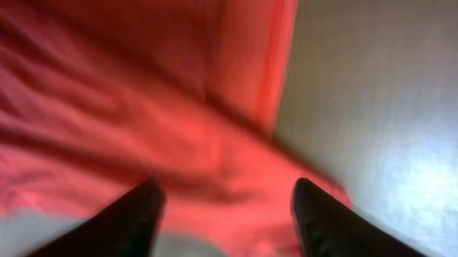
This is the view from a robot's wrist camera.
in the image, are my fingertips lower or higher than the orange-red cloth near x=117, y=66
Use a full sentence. The fingertips are lower in the image.
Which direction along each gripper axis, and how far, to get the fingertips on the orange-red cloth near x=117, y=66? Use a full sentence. Measured from the fingertips in the gripper's own frame, the orange-red cloth near x=117, y=66 lies 9.0 centimeters left, 3.8 centimeters up and 11.9 centimeters forward.
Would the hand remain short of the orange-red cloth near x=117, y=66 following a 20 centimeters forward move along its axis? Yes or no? no
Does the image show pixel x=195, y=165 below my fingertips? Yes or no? No.
